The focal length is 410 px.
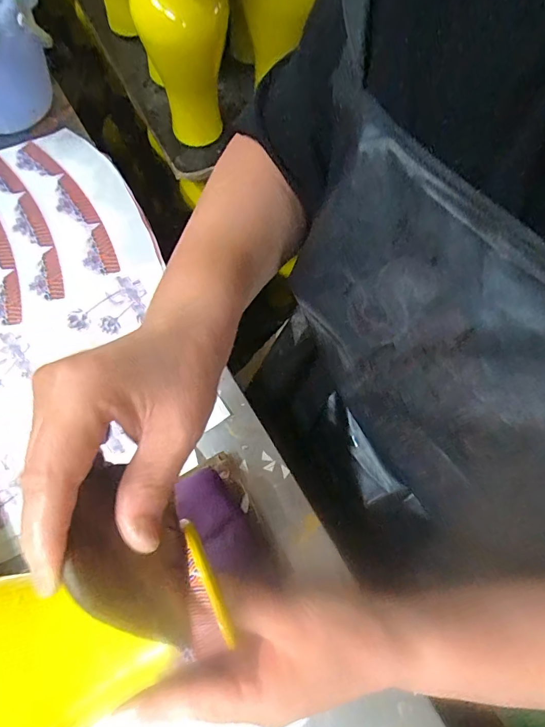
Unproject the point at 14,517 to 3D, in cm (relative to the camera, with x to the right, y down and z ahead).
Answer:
(-22.2, 13.6, 33.3)

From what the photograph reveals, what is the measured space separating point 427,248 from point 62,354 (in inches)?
12.97

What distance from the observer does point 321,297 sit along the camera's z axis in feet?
0.95

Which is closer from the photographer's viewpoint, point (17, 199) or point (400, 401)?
point (400, 401)

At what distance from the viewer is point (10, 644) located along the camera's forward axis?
166 mm

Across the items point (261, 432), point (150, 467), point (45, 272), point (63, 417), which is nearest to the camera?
point (63, 417)

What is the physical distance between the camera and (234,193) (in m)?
0.30

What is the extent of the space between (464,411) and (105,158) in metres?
0.48

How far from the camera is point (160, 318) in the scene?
0.21m

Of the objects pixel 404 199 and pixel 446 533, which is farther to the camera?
pixel 446 533

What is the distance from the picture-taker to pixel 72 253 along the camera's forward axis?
44.0 centimetres

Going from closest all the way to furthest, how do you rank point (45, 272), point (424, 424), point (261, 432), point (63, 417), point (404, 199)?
1. point (63, 417)
2. point (404, 199)
3. point (424, 424)
4. point (261, 432)
5. point (45, 272)

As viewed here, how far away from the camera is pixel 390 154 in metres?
0.22

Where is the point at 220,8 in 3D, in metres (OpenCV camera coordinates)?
(-0.058, -0.384, 0.510)

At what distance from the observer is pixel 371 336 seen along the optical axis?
26.3 cm

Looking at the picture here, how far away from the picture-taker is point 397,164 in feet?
0.73

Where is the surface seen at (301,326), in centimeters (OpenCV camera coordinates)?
(3.2, -3.4, 45.9)

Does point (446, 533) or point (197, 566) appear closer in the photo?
point (197, 566)

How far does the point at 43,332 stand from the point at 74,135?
0.26 metres

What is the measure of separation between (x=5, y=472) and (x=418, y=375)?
351mm

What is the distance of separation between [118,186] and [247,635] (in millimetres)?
472

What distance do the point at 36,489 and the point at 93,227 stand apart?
1.237 feet

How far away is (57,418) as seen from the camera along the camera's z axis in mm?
155
